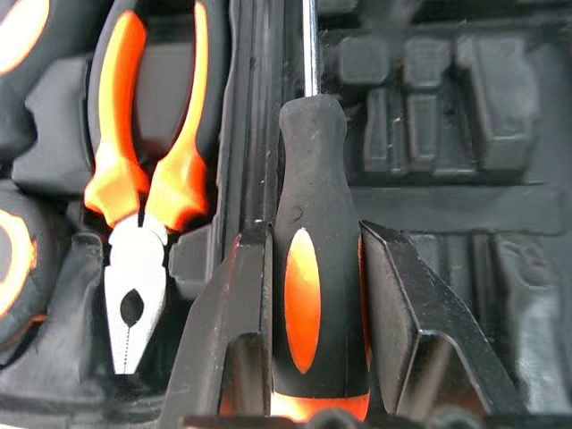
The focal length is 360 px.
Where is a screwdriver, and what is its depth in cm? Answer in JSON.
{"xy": [314, 260], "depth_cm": 7.6}
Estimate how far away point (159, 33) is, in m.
0.146
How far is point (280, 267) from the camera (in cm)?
7.9
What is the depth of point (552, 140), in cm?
12.8
